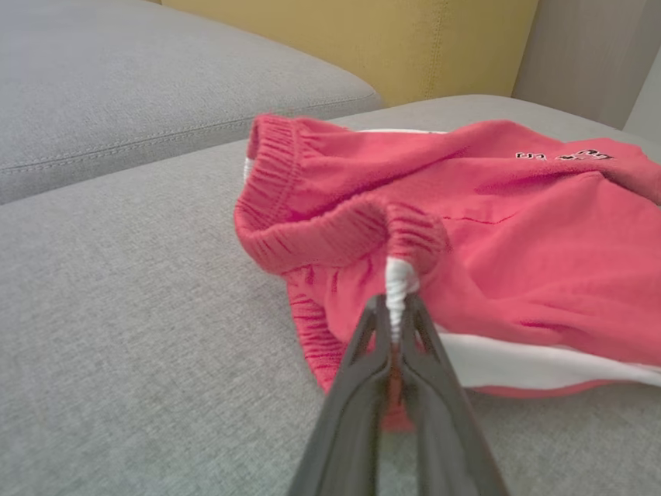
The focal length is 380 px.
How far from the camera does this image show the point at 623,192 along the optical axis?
0.210m

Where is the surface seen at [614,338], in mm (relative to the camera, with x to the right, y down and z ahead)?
(114, 36, 134)

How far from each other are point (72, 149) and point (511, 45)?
0.709 meters

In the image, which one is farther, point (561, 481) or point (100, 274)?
point (100, 274)

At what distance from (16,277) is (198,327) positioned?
3.48 inches

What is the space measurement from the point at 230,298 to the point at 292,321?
0.029 meters

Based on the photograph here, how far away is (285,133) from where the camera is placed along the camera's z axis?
0.607 feet

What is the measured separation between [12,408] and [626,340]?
0.220 metres

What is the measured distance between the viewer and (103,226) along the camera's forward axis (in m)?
0.211

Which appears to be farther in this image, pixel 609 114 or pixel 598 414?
pixel 609 114

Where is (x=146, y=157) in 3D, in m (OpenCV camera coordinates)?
(-0.190, -0.094, 0.436)

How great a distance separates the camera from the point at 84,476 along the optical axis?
0.364 ft

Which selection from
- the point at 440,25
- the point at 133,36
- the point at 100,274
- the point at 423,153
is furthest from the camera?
the point at 133,36

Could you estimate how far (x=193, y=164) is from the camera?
26.4 cm

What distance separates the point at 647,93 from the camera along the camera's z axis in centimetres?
79.7

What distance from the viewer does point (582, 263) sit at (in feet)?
0.553

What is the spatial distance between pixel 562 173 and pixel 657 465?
178 millimetres

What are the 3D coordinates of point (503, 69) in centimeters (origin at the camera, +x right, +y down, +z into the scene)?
(33.2, -34.7, 71.0)

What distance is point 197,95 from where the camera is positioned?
49.4cm

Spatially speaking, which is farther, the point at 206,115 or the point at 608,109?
the point at 608,109

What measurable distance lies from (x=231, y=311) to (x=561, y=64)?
2.778ft

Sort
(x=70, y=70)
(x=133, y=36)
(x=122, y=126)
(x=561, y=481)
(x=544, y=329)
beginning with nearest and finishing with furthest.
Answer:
(x=561, y=481), (x=544, y=329), (x=122, y=126), (x=70, y=70), (x=133, y=36)

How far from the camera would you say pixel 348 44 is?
71.2 centimetres
